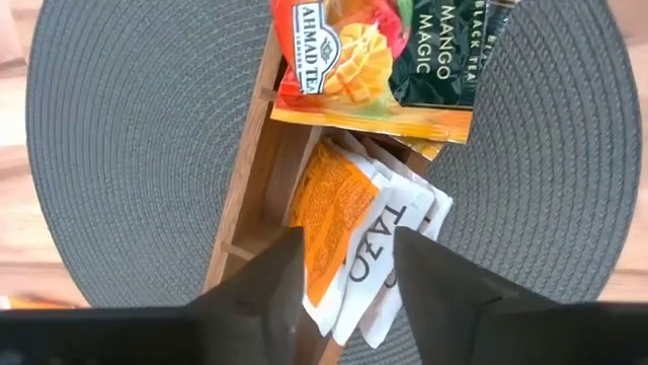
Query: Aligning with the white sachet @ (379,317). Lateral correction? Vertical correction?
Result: Right 1.1 cm, then down 3.6 cm.
